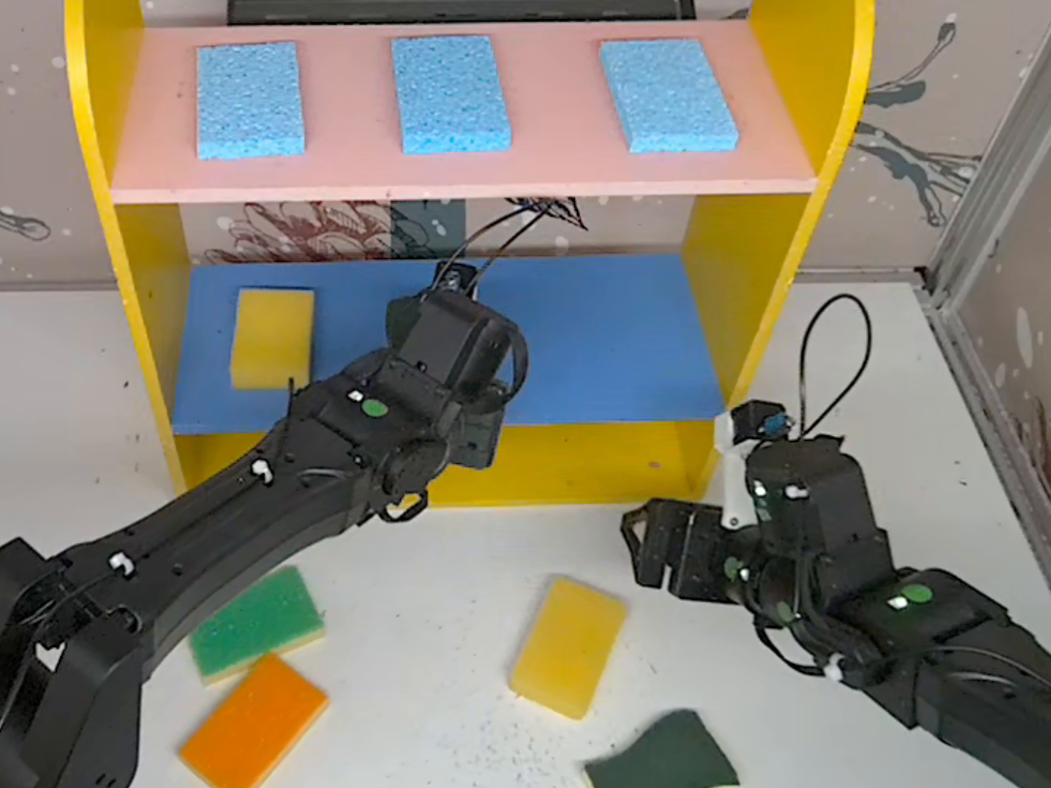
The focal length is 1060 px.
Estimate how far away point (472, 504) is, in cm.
102.3
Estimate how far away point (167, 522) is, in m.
0.540
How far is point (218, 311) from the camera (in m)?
1.002
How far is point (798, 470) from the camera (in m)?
0.644
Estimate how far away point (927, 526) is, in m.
1.021
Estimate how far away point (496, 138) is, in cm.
74.5
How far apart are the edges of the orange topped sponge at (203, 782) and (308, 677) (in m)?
0.119
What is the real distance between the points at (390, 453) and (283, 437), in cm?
6.7
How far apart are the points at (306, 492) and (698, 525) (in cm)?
31.7
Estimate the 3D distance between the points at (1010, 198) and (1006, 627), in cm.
74.1
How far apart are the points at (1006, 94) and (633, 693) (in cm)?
71.8
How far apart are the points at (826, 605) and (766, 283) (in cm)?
27.9
